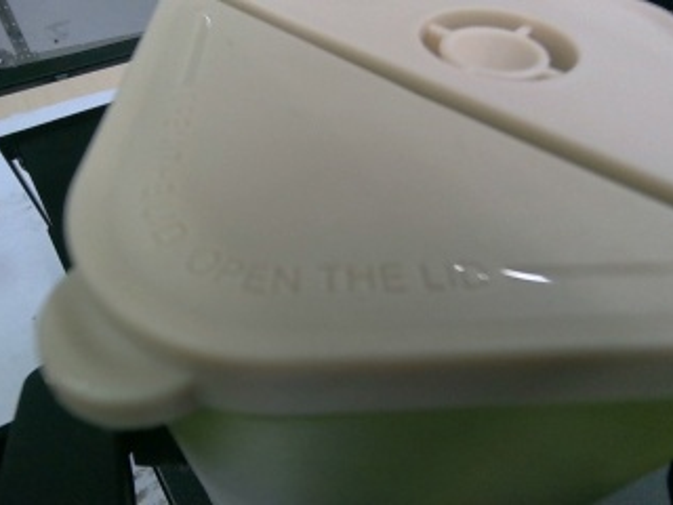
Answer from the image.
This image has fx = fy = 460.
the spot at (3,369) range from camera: 0.304 metres.
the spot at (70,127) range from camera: 0.246 metres.
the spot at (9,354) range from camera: 0.311 metres.
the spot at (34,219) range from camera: 0.392 metres.
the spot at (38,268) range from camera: 0.359 metres.
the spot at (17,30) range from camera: 1.503 metres.
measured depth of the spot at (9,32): 1.491 metres.
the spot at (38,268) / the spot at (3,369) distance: 0.087 metres.
